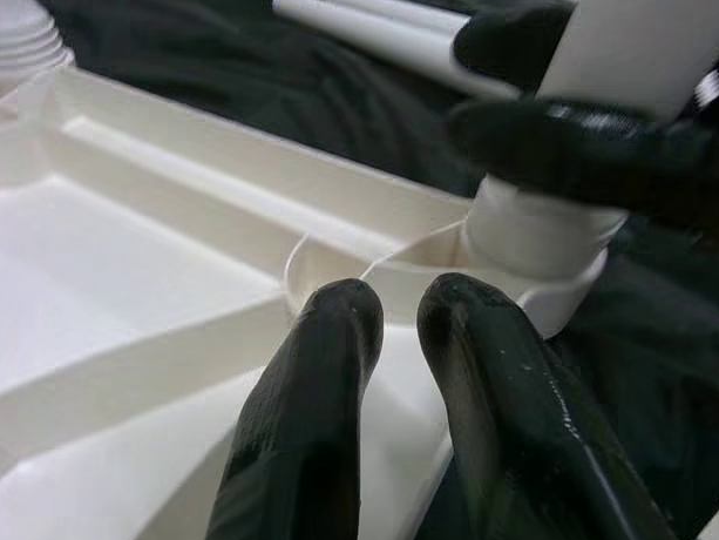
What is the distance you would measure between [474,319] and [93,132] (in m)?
0.296

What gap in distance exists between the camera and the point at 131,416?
0.171m

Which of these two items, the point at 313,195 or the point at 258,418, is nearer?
the point at 258,418

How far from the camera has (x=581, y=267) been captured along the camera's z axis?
0.629ft

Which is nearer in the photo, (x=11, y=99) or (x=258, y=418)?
(x=258, y=418)

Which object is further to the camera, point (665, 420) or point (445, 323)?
point (665, 420)

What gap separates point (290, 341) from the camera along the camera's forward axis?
0.074 m

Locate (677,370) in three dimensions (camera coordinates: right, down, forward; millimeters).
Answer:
(149, 47, 222)

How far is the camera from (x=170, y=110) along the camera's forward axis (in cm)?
27.1

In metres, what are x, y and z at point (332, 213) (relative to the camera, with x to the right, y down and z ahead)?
(-0.014, -0.030, 0.247)

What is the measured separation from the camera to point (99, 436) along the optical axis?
0.544ft

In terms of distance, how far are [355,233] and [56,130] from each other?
184mm

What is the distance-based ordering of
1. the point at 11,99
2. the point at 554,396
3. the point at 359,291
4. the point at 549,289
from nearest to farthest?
the point at 554,396 → the point at 359,291 → the point at 549,289 → the point at 11,99

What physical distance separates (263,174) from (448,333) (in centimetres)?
19.9

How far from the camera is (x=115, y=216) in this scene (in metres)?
0.265

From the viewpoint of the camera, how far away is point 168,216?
254mm

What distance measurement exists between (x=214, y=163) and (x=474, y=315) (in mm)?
227

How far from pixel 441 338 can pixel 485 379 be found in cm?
2.0

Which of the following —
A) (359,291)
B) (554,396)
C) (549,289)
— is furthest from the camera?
(549,289)

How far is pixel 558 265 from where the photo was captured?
18.8 centimetres

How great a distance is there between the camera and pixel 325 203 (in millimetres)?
248

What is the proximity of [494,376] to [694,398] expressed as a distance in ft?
0.671

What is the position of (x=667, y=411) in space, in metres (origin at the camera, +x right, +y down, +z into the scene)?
(0.136, 0.062, 0.208)
